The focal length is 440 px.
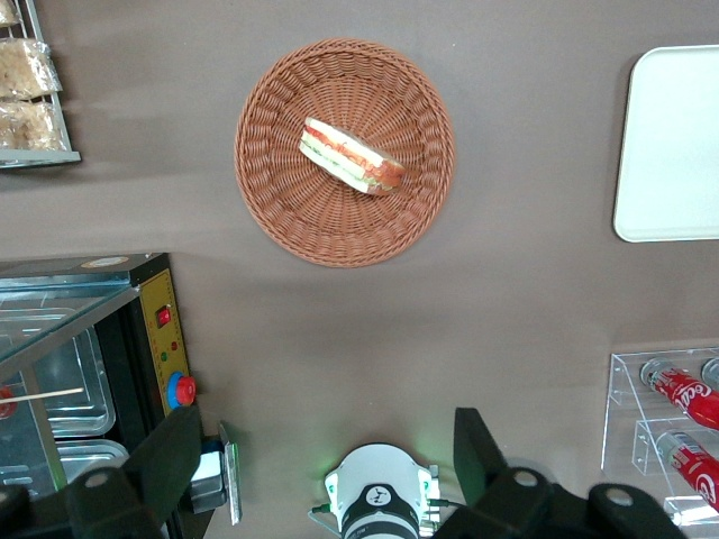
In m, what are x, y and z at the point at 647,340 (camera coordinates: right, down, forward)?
(0.462, 0.106, 0.702)

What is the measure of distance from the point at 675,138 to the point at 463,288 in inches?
14.33

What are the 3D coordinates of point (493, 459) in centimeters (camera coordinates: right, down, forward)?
(3.5, 4.9, 11.5)

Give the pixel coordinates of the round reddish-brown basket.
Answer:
[281, 213]

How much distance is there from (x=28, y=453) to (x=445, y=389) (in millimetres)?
557

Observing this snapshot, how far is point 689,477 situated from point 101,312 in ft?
2.579

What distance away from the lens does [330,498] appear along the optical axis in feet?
2.568

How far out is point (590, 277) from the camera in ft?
2.214

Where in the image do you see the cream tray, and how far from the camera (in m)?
[674, 147], 0.617 m

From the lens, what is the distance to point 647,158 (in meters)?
0.622

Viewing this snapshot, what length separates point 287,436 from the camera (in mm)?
760

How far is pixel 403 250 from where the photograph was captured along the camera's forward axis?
667 mm

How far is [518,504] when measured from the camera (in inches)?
3.74

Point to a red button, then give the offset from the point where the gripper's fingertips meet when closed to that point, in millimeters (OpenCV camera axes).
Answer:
(185,391), offset (-252, 121, 485)

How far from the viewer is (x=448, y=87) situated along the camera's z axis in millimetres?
603

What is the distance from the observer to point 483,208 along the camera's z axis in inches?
25.52

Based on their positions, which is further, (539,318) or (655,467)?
(655,467)

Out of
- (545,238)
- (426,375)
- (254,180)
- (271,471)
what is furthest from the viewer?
(271,471)

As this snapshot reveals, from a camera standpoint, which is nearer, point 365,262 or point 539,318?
point 365,262

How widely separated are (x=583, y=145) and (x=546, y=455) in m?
0.524

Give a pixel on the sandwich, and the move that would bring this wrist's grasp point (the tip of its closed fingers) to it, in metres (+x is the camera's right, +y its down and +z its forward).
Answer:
(349, 156), offset (-0.003, -0.196, 0.364)
